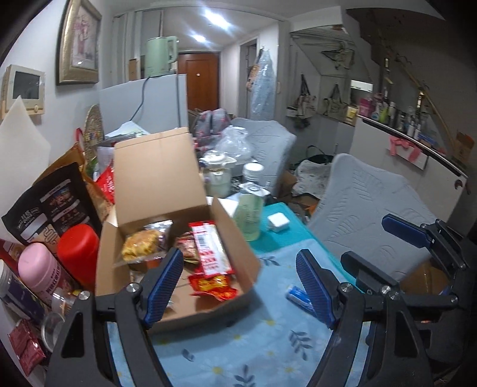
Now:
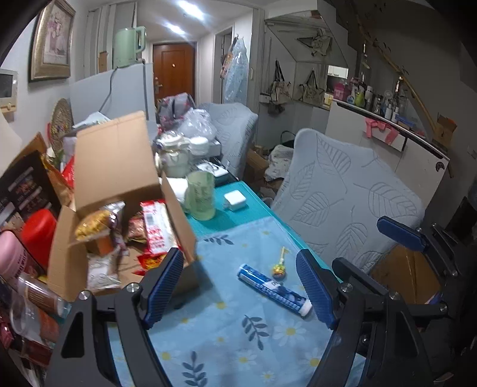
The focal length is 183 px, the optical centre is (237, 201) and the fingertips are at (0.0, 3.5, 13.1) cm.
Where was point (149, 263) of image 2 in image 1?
[202, 284]
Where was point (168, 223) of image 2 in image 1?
[220, 245]
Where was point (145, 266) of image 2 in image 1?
[198, 287]
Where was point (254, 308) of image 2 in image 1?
[300, 324]
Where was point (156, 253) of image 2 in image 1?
[209, 275]
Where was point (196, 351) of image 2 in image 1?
[248, 364]
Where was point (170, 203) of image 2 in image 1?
[222, 225]
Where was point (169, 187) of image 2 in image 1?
[223, 210]
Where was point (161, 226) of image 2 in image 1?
[213, 248]
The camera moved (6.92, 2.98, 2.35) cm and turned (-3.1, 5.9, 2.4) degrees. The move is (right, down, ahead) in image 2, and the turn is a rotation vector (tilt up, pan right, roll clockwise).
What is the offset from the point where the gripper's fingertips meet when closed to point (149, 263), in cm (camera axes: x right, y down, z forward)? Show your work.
Same point in image 1: (202, 284)
Lens distortion: too large to triangulate
Depth by eye ≈ 29.7 cm
Right of the camera ≈ -16.4 cm
Down from the camera ≈ 11.4 cm
From the fingertips = (right, down, depth) − fingertips = (-16.4, 11.4, 29.7) − (0.0, 3.5, 13.1) = (-16.4, 7.9, 16.6) cm
Between the fingers? no
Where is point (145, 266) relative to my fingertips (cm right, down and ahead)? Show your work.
Same point in image 1: (198, 287)
Lens distortion: too large to triangulate
Depth by eye ≈ 30.0 cm
Right of the camera ≈ -17.4 cm
Down from the camera ≈ 12.4 cm
From the fingertips = (right, down, depth) − fingertips = (-17.4, 12.4, 30.0) − (0.0, 3.5, 13.1) = (-17.4, 8.9, 16.9) cm
Between the fingers? no
